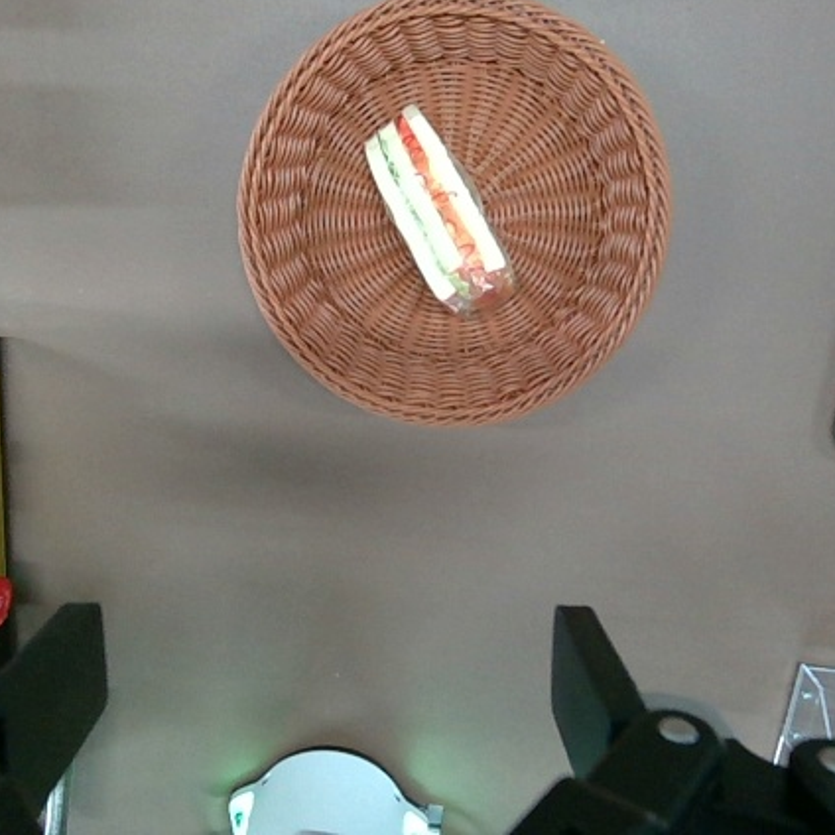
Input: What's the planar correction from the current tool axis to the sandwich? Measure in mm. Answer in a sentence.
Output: To point right at the sandwich, I need to shift 45 millimeters to the right and 97 millimeters up.
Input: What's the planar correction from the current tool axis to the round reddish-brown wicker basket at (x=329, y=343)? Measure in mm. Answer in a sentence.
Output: To point right at the round reddish-brown wicker basket, I need to shift 31 millimeters to the left and 6 millimeters up.
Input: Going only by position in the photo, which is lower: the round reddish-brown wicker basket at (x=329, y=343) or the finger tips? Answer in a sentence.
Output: In the photo, the finger tips appear lower than the round reddish-brown wicker basket at (x=329, y=343).
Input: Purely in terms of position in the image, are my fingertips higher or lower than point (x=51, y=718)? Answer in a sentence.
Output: The fingertips are higher in the image.
